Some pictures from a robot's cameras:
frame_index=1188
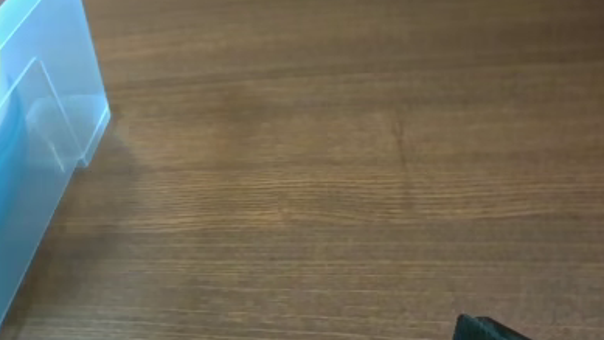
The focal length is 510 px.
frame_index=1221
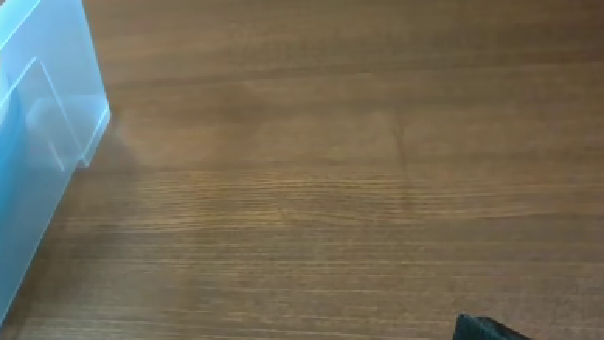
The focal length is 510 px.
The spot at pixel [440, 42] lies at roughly forty-two centimetres from the camera.
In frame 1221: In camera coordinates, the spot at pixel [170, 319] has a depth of twenty-six centimetres.
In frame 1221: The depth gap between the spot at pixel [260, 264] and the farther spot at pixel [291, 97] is eleven centimetres.
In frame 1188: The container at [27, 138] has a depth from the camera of twenty-seven centimetres.
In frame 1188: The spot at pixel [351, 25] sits forty-five centimetres from the camera.
